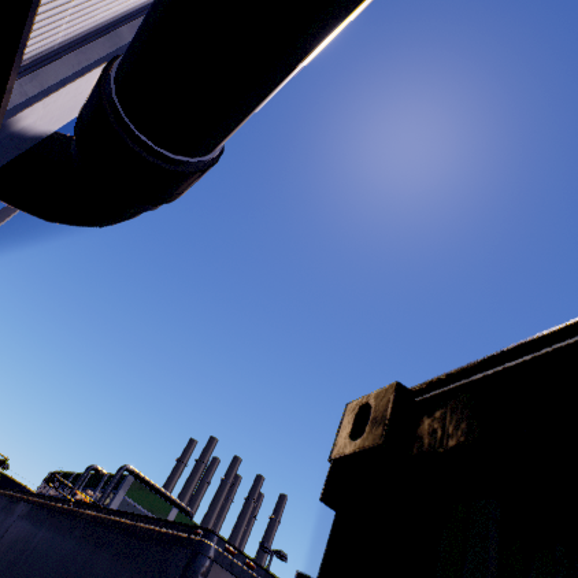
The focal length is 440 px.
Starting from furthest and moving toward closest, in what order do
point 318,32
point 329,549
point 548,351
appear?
1. point 318,32
2. point 329,549
3. point 548,351

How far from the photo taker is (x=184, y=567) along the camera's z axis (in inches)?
177

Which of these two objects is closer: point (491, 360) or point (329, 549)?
point (491, 360)

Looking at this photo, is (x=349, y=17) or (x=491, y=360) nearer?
(x=491, y=360)

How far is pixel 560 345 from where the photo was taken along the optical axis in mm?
635

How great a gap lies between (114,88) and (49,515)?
27.4ft

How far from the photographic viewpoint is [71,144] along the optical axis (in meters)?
4.07

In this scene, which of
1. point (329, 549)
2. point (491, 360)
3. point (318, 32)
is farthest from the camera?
point (318, 32)

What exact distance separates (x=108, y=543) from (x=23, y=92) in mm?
5642

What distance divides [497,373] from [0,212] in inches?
323

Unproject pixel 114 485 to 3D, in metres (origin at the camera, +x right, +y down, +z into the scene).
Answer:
(-23.32, 25.79, 58.20)

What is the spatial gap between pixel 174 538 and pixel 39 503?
6198 millimetres

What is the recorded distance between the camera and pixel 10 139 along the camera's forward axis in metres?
3.67

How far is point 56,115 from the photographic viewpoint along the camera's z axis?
4161mm

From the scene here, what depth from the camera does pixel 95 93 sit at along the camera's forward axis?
3.31 m

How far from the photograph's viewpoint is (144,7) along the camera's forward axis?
439 cm

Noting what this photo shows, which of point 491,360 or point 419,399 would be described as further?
point 419,399

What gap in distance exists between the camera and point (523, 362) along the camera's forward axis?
68 cm

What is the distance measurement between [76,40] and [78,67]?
23cm

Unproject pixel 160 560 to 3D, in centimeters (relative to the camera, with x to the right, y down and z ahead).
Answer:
(-141, 293, 486)

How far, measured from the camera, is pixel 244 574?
472 cm

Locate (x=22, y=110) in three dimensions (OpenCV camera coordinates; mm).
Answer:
(-2229, -1497, 3411)

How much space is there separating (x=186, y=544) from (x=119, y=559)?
1.41 metres
